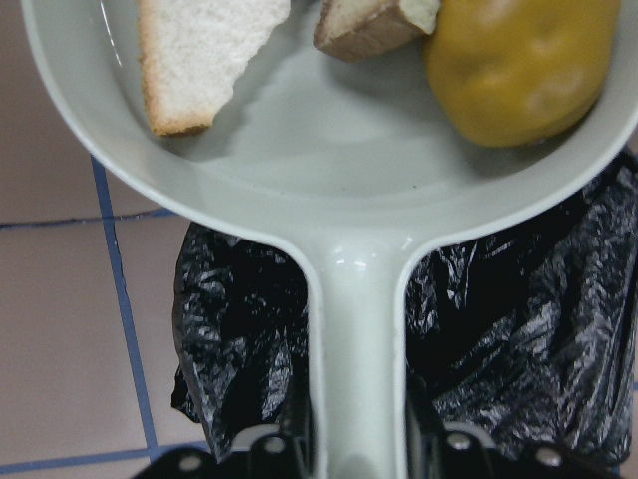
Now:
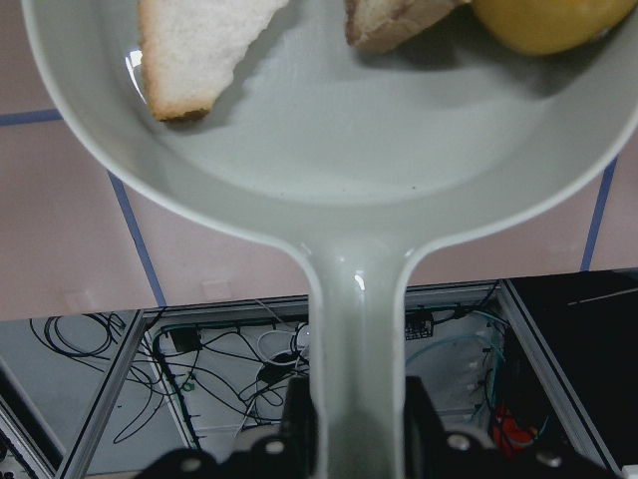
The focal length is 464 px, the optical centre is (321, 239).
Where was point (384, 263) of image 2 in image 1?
moved
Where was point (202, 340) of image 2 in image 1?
out of view
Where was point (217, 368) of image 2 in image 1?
out of view
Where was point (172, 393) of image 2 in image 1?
out of view
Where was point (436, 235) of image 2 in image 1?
moved
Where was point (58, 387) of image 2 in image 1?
out of view
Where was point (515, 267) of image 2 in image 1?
out of view
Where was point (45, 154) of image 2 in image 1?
[100, 466]
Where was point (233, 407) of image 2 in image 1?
out of view
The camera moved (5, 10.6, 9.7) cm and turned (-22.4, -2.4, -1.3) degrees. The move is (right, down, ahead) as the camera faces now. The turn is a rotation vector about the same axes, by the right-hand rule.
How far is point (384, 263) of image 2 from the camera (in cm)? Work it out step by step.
Same point in image 1: it moved, so can't triangulate
Depth: about 14.4 cm
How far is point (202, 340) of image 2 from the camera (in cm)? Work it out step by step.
Same point in image 1: out of view, so can't triangulate
Depth: about 149.2 cm
